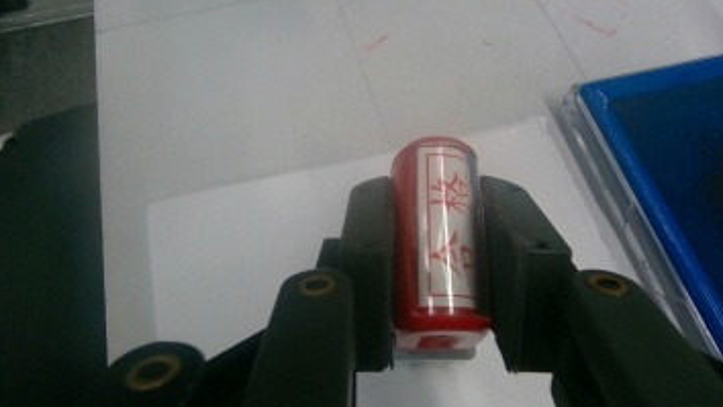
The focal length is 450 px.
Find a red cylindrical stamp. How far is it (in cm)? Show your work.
Location: (440, 281)
Edge pixels: (439, 137), (442, 348)
Span in pixels = √((442 − 439)² + (348 − 137)²) = 211 px
Physical span ≈ 4.2 cm
Depth = focal length × physical span ÷ span in pixels = 450 × 4.2 ÷ 211 = 9.0 cm
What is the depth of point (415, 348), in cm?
8.9
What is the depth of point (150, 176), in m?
0.164
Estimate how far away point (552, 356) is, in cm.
7.5
